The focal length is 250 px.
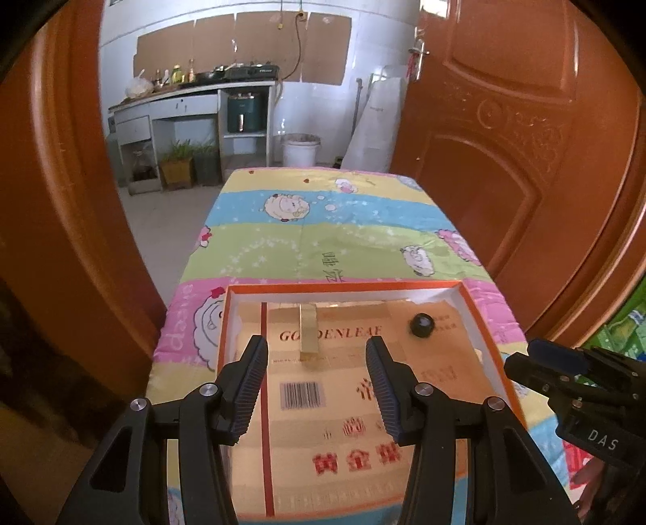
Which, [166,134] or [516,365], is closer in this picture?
[516,365]

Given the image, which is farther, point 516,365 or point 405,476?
point 405,476

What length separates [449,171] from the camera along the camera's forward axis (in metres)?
0.70

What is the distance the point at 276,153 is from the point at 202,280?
1.61 m

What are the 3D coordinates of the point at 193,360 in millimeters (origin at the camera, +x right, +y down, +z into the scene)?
(-129, 88, 224)

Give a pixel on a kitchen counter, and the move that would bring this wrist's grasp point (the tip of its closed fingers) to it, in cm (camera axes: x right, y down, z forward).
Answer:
[181, 101], offset (-85.2, -112.4, 96.2)

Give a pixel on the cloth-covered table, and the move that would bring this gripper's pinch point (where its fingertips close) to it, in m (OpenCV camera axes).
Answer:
[323,238], offset (0.008, -0.094, 0.258)

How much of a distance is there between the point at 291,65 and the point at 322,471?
2.16m

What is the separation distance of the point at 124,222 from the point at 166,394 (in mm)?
173

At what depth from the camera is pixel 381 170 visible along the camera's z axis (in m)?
1.40

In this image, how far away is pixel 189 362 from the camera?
0.726 ft

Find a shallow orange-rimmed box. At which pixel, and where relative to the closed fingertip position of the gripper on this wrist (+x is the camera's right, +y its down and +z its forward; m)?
(480, 319), offset (0.203, 0.020, 0.130)

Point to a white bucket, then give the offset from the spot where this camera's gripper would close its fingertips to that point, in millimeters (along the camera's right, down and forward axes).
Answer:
(300, 149), offset (-118, -899, 1409)

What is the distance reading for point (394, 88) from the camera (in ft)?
3.54

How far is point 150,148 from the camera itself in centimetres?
134.0

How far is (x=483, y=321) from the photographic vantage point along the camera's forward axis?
0.840ft

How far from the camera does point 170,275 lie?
1012mm

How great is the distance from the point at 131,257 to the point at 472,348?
403mm

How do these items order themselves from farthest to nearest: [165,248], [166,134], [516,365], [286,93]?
[286,93] > [166,134] > [165,248] > [516,365]

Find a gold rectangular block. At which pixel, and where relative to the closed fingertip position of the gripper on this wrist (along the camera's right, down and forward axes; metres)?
(307, 333), offset (-0.011, 0.022, 0.112)

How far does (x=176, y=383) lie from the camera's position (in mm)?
203

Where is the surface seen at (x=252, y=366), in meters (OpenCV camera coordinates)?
(-0.026, 0.036, 0.093)
